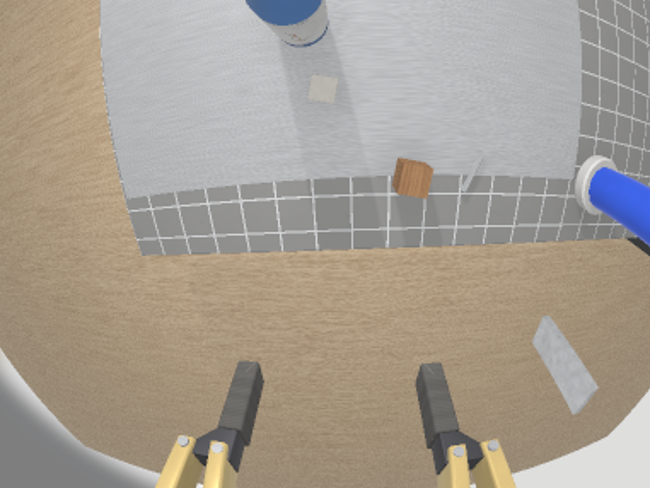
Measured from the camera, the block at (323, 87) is 28.5 centimetres away.
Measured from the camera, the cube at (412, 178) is 31.8 centimetres away.
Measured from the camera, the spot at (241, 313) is 155.7 centimetres away.
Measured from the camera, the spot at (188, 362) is 179.2 centimetres away.
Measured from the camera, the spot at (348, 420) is 201.3 centimetres away.
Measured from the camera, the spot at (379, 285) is 144.2 centimetres away.
